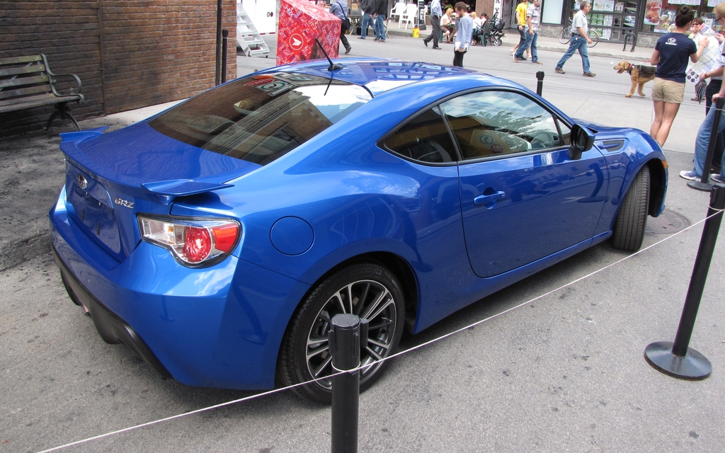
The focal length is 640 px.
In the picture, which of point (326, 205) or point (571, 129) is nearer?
point (326, 205)

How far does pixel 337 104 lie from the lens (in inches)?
130

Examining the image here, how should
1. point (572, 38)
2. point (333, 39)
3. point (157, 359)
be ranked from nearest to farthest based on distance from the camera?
point (157, 359) < point (333, 39) < point (572, 38)

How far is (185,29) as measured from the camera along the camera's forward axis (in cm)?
945

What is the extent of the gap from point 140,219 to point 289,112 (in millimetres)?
988

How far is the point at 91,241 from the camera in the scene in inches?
120

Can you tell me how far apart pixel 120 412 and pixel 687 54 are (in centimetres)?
769

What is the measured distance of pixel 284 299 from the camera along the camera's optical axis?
269 centimetres

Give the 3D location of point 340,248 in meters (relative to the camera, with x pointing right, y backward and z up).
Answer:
(-0.10, -2.82, -0.09)

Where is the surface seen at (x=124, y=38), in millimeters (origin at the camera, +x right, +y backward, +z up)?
(-3125, -8453, 2473)

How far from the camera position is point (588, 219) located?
14.6ft

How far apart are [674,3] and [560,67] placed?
38.0 ft

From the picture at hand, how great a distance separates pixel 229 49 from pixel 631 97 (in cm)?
828

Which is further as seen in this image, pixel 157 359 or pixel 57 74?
pixel 57 74

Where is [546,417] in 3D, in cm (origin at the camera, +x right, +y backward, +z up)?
(90, -315, -93)

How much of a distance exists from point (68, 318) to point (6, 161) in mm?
3213

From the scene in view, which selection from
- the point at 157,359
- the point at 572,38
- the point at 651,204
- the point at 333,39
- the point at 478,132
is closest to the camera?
the point at 157,359

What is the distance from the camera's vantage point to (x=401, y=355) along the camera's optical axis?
12.0ft

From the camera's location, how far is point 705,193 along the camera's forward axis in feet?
23.2

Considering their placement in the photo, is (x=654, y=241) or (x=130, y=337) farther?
(x=654, y=241)

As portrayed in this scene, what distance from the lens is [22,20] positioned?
23.5 ft

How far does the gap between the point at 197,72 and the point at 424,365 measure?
7663 millimetres

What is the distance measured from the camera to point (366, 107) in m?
3.24
